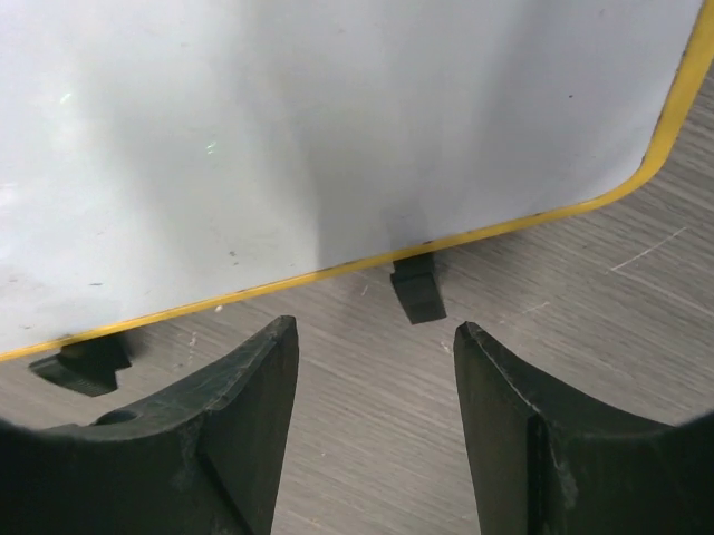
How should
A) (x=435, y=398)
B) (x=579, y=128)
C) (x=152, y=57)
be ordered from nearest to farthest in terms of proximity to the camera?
(x=152, y=57) < (x=579, y=128) < (x=435, y=398)

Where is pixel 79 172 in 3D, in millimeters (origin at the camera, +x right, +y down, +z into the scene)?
(-64, -22, 115)

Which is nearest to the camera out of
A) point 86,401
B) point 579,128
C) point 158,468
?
point 158,468

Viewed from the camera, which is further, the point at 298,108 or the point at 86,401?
the point at 86,401

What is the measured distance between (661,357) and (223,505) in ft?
0.544

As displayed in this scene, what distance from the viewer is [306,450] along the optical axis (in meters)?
0.220

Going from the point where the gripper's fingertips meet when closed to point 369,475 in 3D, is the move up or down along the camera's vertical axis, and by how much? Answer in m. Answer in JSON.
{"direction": "down", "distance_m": 0.075}

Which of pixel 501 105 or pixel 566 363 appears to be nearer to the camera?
pixel 501 105

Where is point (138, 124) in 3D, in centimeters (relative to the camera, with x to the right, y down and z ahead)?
(-4.6, -3.0, 10.4)

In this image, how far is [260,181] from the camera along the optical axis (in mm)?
121

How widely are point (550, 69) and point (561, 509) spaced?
0.269 feet

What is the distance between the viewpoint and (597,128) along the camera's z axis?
11.3 cm

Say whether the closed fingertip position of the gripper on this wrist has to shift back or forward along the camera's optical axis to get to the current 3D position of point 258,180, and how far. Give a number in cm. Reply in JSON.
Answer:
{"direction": "back", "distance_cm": 2.9}

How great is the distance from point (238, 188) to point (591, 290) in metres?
0.128

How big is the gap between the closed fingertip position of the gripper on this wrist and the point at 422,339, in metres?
0.048

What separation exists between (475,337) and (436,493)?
12.2 centimetres

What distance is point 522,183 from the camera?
129 millimetres

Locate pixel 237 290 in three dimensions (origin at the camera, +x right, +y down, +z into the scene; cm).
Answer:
(-4.1, 0.8, 16.8)

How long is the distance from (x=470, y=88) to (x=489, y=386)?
6.3 centimetres

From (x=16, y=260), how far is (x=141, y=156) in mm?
62

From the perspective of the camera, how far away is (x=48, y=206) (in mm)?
124

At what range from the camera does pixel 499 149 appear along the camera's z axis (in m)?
0.117

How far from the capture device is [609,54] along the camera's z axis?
95mm

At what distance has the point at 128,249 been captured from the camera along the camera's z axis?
142 millimetres

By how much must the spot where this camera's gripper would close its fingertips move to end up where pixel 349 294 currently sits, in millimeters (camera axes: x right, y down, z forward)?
(-8, -9, 41)

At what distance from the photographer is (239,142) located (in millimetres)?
110
